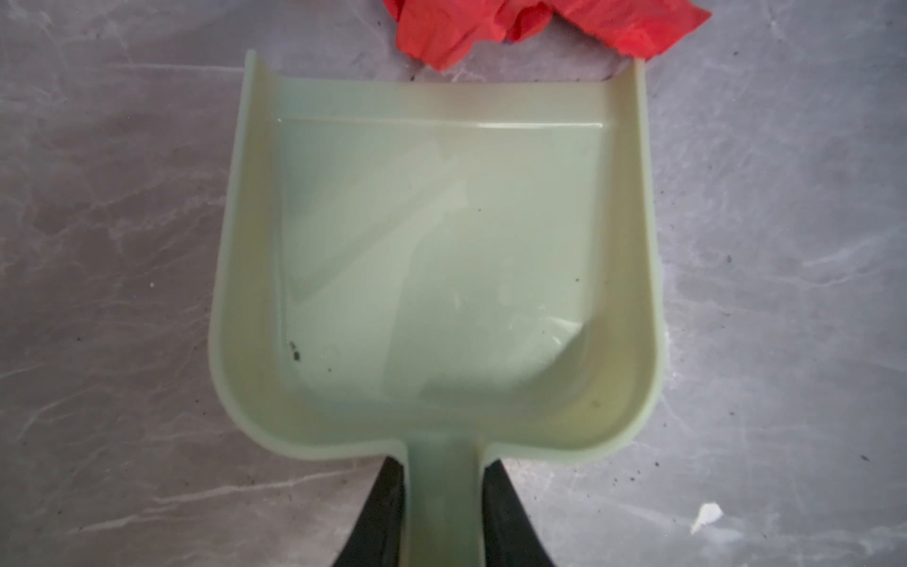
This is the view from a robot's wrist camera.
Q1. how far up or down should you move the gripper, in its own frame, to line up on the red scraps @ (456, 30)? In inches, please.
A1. Shift 4 inches up.

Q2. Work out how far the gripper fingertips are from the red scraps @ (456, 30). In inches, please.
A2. That's about 5 inches.

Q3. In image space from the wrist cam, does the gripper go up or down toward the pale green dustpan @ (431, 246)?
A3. I'd say up.

